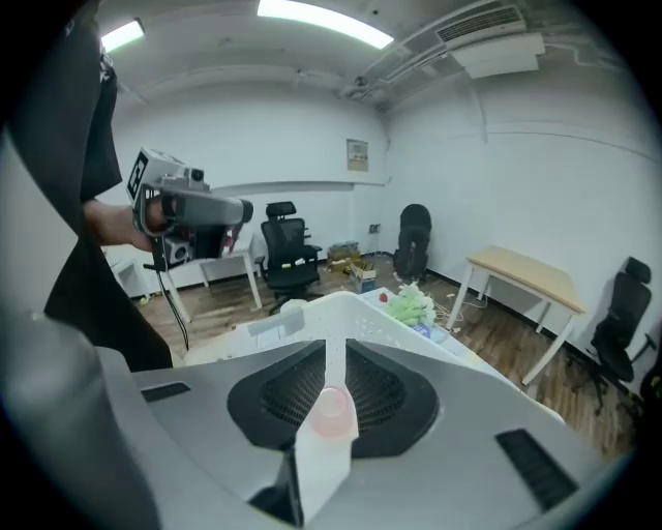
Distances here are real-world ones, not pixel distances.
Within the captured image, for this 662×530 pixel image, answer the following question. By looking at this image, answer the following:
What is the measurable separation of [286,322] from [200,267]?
106.44 inches

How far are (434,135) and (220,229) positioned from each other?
2.956 meters

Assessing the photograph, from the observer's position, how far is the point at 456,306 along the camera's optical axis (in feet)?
3.912

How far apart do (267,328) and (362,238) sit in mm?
3074

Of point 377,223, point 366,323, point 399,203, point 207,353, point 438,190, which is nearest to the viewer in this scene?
point 207,353

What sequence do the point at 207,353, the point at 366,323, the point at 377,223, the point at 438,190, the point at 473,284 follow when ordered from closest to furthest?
the point at 207,353 → the point at 366,323 → the point at 473,284 → the point at 438,190 → the point at 377,223

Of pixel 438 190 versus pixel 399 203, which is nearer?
pixel 438 190

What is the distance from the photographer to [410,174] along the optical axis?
90.95 inches

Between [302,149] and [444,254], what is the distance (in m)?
2.712

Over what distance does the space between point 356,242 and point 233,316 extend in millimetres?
2358

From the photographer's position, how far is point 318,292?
204.2cm

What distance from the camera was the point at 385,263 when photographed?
9.370ft

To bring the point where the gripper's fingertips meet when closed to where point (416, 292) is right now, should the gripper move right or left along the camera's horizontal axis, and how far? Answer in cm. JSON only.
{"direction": "right", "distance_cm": 26.8}

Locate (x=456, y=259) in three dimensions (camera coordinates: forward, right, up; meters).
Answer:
(1.926, 1.816, 0.074)

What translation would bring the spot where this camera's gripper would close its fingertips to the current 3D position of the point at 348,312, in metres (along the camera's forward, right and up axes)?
(0.155, 0.035, -0.029)

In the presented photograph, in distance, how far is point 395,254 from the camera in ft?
8.649

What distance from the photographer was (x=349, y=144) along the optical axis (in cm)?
231.5

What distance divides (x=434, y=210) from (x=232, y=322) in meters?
3.111

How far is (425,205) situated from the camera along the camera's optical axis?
220.6cm

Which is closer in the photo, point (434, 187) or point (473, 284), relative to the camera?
point (473, 284)

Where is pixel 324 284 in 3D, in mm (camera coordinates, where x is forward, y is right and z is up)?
(2253, -108, -287)

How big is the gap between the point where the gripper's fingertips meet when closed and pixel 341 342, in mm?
198

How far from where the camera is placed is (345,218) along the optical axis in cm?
284.4

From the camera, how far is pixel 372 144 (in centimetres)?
245.8

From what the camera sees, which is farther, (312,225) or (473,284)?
(312,225)

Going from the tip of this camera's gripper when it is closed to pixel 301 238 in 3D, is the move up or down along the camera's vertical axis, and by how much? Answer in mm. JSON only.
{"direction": "up", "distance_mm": 366}

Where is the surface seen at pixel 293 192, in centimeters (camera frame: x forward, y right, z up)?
(234.2, -61.6, 116.0)
